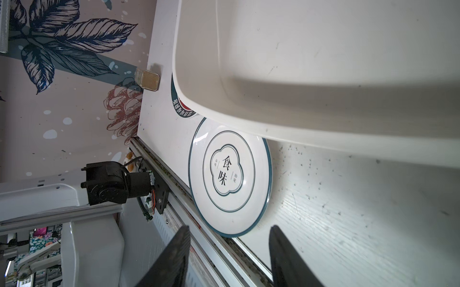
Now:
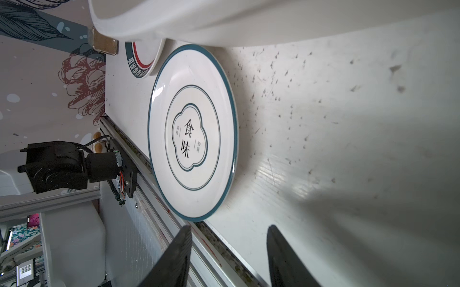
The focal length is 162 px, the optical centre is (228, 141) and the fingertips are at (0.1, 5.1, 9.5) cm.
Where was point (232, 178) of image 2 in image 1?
[266, 205]
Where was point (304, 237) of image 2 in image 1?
[319, 253]
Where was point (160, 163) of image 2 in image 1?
[198, 187]
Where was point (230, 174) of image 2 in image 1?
[265, 202]
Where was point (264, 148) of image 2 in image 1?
[289, 186]
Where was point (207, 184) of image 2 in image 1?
[242, 208]
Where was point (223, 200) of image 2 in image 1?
[258, 222]
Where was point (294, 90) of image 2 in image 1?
[312, 149]
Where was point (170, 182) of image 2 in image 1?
[207, 204]
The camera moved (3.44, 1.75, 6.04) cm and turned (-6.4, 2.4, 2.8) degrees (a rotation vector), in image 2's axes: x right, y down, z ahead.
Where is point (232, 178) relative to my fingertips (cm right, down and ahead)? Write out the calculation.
In image 1: (266, 205)
Lens distortion: small
Corrected for the turn = (266, 205) rotated by (6.4, -2.4, -2.8) degrees = (260, 183)
Shift in x = 260 - 232 = 28 px
Pixels from centre = 260 - 228 = 32 px
Depth = (focal length · move right - pixels from centre · move ahead) / shift = (162 · 3.44 - 32 · 6.04) / 28 = (557.28 - 193.28) / 28 = 364 / 28 = 13.0 cm
Right of the camera ≈ 0.3 cm
Down from the camera ≈ 2.7 cm
Offset = (right, down, depth) - fingertips = (0.3, 2.7, 13.0) - (0.1, 5.1, 9.5) = (0.2, -2.4, 3.5) cm
Between the fingers? no
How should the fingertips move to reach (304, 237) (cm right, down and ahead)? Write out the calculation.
In image 1: (319, 253)
Lens distortion: small, but non-square pixels can throw off triangulation
Depth ≈ 11.2 cm
Right of the camera ≈ 5.3 cm
Down from the camera ≈ 6.2 cm
Offset = (right, down, depth) - fingertips = (5.3, 6.2, 11.2) - (0.1, 5.1, 9.5) = (5.2, 1.1, 1.7) cm
Between the fingers? no
